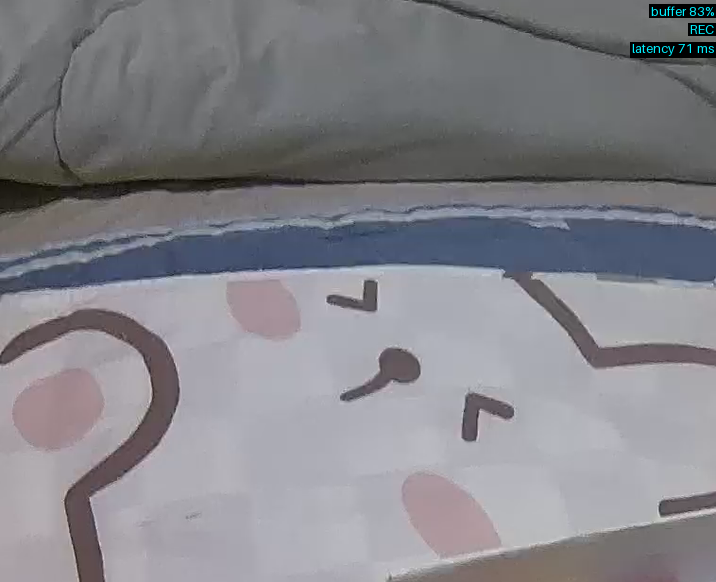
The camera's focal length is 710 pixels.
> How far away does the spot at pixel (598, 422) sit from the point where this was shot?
The depth is 292 mm.
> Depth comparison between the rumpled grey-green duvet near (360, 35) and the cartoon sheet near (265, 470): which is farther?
The rumpled grey-green duvet is deeper.
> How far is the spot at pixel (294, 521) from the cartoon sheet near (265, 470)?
Somewhere around 25 mm.
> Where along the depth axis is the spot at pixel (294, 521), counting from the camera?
Maybe 245 mm.
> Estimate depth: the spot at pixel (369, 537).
Maybe 241 mm.
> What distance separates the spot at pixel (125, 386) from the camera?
About 291 mm.
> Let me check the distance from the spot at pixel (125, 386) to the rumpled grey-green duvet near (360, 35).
Best guess: 324 mm.
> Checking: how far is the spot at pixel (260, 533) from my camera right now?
The spot at pixel (260, 533) sits about 240 mm away.
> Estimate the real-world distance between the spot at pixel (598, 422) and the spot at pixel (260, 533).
~153 mm
